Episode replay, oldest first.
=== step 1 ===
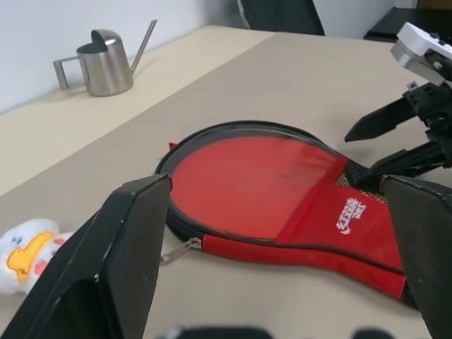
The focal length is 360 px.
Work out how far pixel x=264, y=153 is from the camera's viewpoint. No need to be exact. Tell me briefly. Pixel x=264, y=153 appears at a camera distance of 379 mm.
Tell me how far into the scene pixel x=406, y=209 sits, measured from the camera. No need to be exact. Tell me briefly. The photo places pixel x=406, y=209 at a depth of 90 mm.
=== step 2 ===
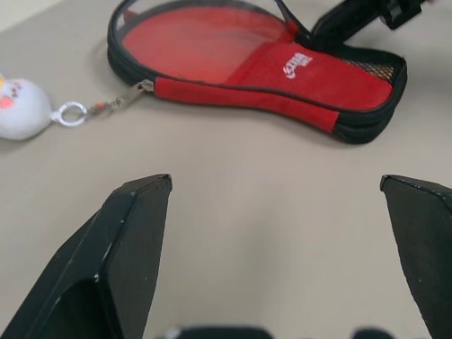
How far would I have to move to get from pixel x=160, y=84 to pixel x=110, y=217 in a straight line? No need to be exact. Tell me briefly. distance from pixel x=160, y=84 to pixel x=110, y=217 is roughly 227 mm
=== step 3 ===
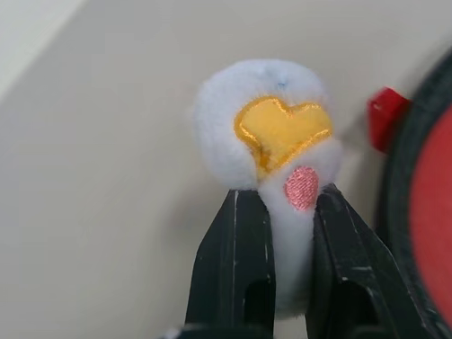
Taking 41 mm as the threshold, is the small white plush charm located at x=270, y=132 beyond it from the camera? yes
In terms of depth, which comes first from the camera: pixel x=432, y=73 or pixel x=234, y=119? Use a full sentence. Between pixel x=432, y=73 and pixel x=234, y=119, the lens is nearest to pixel x=234, y=119.
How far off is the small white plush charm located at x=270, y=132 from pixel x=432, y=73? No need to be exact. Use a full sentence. The estimated distance from the small white plush charm located at x=270, y=132 to pixel x=432, y=73 is 95 mm.
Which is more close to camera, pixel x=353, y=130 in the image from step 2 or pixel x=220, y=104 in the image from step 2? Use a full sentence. For pixel x=353, y=130 in the image from step 2 versus pixel x=220, y=104 in the image from step 2, closer to the camera is pixel x=353, y=130 in the image from step 2.
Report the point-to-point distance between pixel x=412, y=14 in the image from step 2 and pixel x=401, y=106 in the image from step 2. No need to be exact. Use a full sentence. A straight line from pixel x=412, y=14 in the image from step 2 to pixel x=401, y=106 in the image from step 2 would be 79 mm long.
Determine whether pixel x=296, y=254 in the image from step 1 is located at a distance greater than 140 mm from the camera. yes
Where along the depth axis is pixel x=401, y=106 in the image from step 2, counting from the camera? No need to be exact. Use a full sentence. Pixel x=401, y=106 in the image from step 2 lies at roughly 270 mm from the camera.
